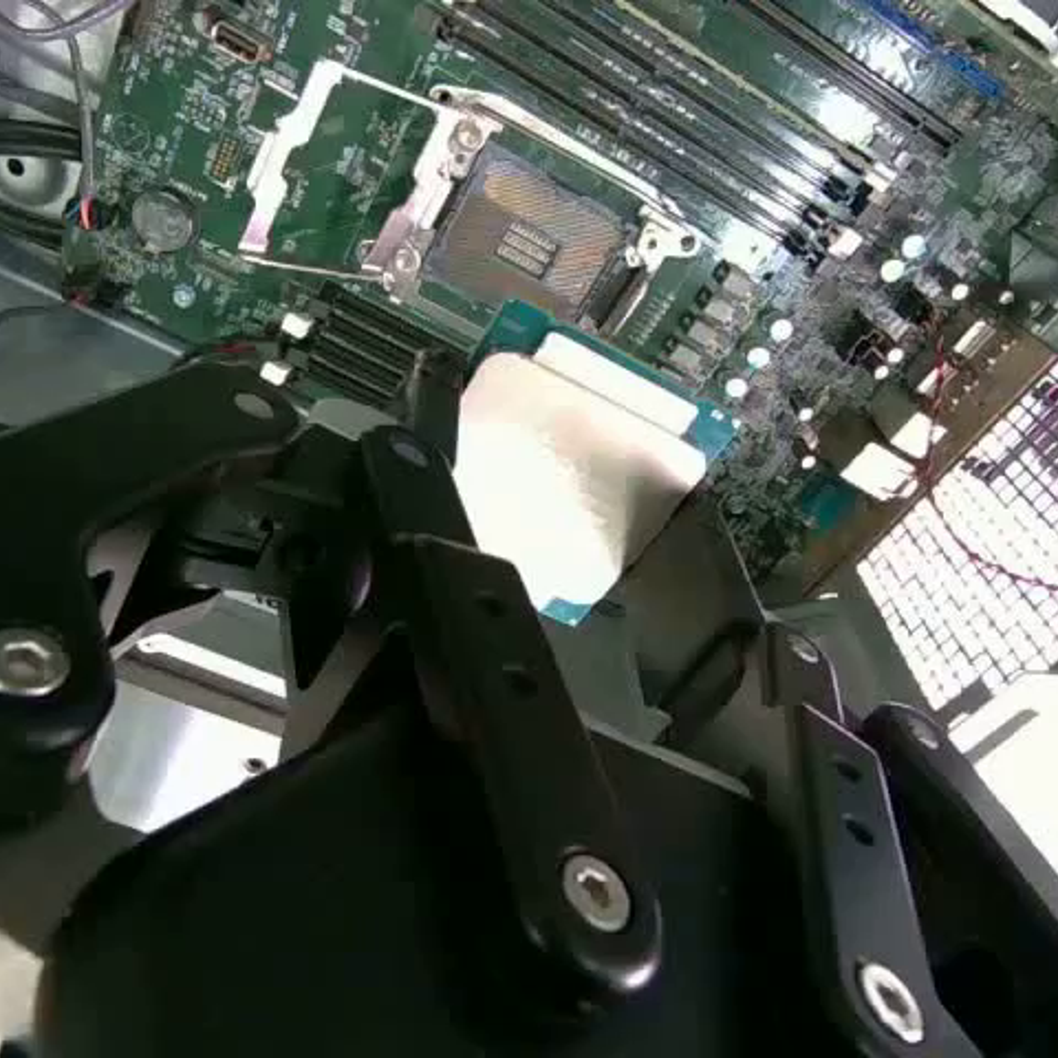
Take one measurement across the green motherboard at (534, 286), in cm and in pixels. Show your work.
True size ≈ 31.9 cm
Endpoints: (98, 286), (999, 286)
Size in pixels = 999 - 98 = 901 px
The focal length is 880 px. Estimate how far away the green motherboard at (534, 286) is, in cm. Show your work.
Depth = focal length × true size / size in pixels = 880 × 31.9 / 901 = 31.2 cm
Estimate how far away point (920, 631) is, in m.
0.290
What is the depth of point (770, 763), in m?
0.096
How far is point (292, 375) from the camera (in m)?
0.320
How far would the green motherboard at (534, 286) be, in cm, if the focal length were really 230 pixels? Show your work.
Depth = focal length × true size / size in pixels = 230 × 31.9 / 901 = 8.1 cm
